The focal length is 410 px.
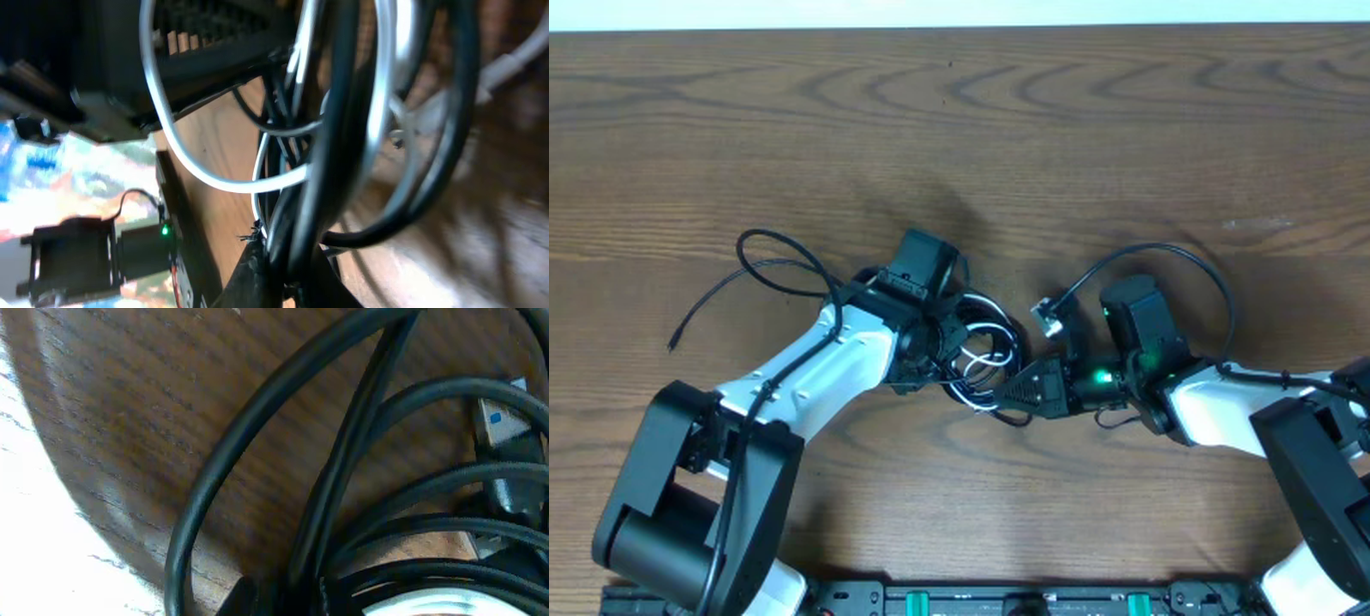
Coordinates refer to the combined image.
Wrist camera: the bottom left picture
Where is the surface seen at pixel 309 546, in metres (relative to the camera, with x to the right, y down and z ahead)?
(0.008, 0.018, 0.090)

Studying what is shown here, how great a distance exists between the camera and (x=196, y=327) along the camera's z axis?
73mm

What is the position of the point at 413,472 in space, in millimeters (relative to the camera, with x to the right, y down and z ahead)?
(33, 3, 97)

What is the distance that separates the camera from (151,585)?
95mm

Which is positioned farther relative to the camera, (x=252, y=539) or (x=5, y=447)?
(x=252, y=539)

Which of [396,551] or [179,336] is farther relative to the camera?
[396,551]

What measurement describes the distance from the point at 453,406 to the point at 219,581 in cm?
6.8

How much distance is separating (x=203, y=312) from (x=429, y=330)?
46mm

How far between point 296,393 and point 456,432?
41mm

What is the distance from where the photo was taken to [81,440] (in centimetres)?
7.7

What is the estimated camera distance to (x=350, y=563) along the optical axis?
10.1 cm

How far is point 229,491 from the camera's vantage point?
8.9 centimetres

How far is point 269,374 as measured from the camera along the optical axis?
7.9 cm

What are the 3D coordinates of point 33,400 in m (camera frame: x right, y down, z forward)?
(-0.042, -0.011, 0.072)

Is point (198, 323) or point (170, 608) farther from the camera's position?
point (170, 608)

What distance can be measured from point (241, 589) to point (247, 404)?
3.7cm

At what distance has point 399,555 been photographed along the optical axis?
0.106 m

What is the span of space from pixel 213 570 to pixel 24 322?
0.062 m

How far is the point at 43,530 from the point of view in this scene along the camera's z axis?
8.3 centimetres

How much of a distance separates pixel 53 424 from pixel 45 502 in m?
0.016

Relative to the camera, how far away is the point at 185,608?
0.094 m
